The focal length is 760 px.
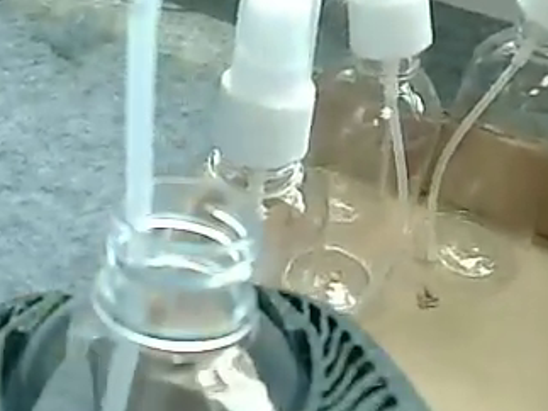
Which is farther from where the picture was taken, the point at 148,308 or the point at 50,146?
the point at 50,146

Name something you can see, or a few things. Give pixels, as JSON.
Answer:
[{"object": "open clear bottle", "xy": [167, 376]}]

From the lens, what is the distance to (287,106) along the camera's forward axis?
0.559 ft

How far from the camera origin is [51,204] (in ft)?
1.012

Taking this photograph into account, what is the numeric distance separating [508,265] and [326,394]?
0.226 meters

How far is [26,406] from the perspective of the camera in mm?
99

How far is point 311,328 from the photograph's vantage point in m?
0.106

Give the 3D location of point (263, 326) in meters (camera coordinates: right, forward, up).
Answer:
(-0.001, 0.106, -0.016)

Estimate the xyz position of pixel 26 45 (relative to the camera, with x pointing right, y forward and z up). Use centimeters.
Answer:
(-13.2, 39.3, 8.5)

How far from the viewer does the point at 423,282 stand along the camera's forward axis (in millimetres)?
299

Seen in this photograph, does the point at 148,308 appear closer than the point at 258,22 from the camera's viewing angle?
Yes

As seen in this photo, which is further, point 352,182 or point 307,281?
point 307,281

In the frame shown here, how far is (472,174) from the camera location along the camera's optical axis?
11.19 inches

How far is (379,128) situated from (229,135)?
69 mm

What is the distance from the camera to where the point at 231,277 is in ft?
0.322

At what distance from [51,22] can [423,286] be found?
0.818 ft

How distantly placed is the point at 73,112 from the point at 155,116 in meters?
0.039

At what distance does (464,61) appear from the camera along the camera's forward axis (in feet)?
1.385
